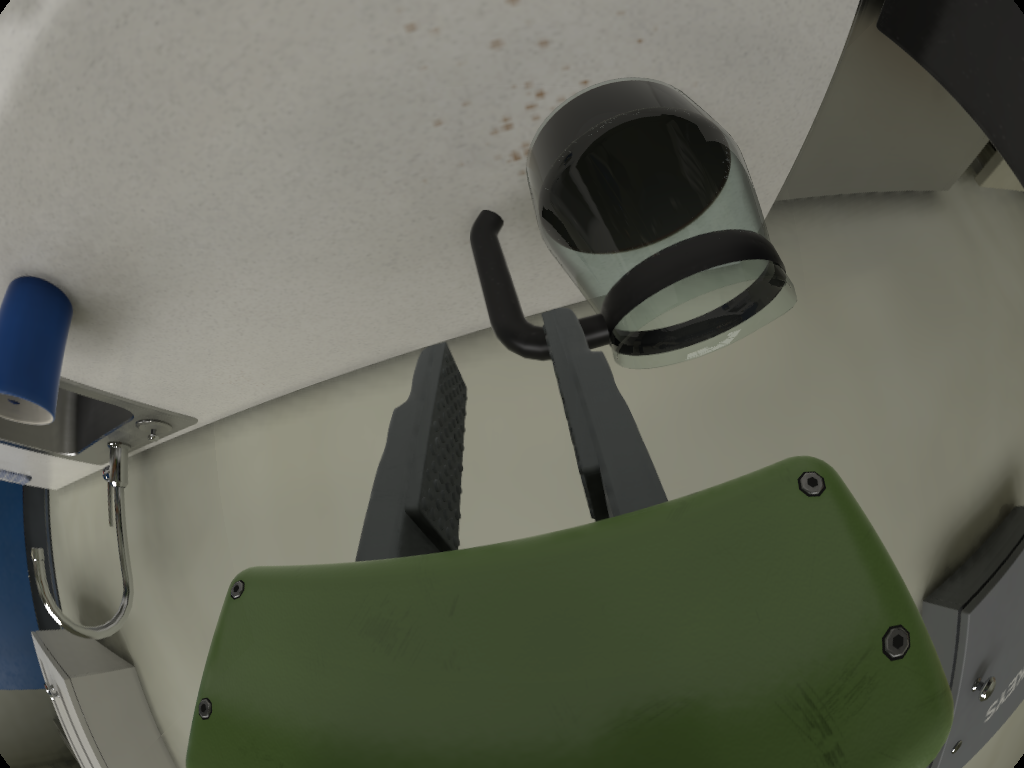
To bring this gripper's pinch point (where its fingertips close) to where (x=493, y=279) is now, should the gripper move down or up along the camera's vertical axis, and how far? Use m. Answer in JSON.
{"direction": "up", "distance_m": 0.035}

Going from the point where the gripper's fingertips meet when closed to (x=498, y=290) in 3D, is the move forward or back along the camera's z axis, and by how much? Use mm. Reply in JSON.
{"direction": "forward", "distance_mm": 43}

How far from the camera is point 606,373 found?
9.0cm

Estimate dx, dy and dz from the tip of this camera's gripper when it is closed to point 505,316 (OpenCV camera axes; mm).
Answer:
(1, -18, 57)

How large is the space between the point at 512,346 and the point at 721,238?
4.21 inches

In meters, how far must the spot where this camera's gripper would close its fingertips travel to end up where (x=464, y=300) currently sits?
0.219

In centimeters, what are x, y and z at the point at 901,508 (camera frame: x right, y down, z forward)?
(46.2, 14.8, 26.3)

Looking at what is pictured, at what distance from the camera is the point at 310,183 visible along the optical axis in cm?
17.9

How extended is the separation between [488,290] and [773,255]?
13.8 cm

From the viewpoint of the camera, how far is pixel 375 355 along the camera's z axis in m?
0.416

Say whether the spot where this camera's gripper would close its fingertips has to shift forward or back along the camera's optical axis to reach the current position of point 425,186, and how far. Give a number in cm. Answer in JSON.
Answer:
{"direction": "forward", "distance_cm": 6.4}

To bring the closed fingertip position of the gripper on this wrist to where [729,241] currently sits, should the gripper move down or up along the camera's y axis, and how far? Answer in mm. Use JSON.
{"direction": "up", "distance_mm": 38}

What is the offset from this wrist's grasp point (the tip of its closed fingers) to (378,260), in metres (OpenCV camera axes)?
(-0.096, -0.075, 0.120)

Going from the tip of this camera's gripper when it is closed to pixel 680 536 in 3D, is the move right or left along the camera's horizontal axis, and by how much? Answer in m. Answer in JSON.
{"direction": "right", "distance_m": 0.025}

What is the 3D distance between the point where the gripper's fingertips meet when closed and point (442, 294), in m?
0.206

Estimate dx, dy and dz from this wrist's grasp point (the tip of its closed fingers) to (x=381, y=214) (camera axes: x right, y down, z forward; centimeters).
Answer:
(-8.1, -9.2, 7.7)

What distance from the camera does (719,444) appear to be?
13.33 inches

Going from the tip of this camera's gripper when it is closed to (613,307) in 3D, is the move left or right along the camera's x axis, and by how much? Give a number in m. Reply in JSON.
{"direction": "right", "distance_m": 0.049}

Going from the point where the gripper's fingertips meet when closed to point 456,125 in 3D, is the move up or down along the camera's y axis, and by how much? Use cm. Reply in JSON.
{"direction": "up", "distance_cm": 12.1}
